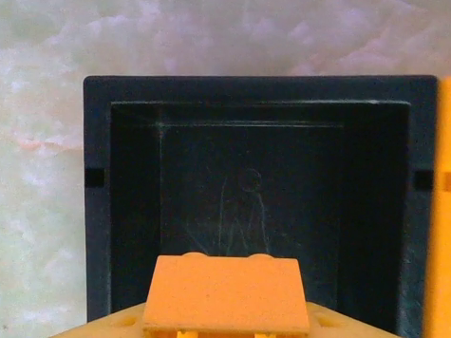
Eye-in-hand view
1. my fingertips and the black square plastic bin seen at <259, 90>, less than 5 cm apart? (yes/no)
No.
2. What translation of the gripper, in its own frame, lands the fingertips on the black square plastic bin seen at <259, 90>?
Right by 1.1 cm; up by 3.9 cm; forward by 5.6 cm.
